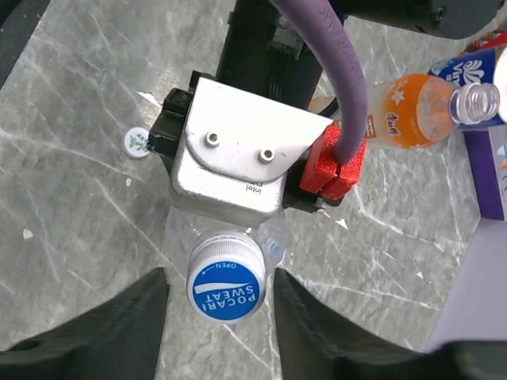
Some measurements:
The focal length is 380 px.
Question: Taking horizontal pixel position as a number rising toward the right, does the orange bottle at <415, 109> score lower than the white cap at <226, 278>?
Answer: No

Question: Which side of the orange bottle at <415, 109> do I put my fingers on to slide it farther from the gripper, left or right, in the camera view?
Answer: Left

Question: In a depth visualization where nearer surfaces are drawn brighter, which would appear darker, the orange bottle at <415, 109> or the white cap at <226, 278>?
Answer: The orange bottle

